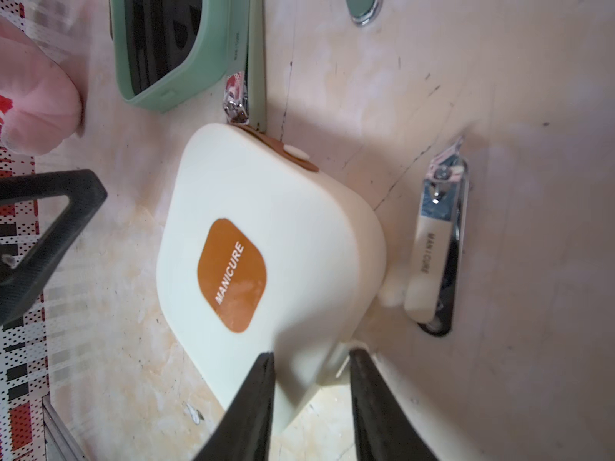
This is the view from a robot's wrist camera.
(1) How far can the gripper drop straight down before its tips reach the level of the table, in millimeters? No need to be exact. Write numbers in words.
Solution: Twenty-four millimetres.
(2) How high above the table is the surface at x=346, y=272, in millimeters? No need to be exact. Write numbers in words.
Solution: Twenty-six millimetres.
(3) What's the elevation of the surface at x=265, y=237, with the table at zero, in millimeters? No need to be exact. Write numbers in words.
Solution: Twenty-eight millimetres.
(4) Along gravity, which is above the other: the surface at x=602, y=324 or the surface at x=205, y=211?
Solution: The surface at x=205, y=211.
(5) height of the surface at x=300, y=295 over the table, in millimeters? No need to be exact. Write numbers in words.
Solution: Twenty-eight millimetres.
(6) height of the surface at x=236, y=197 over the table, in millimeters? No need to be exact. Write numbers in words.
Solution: Twenty-seven millimetres.
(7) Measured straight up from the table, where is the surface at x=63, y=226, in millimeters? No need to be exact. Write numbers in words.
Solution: Sixty-one millimetres.
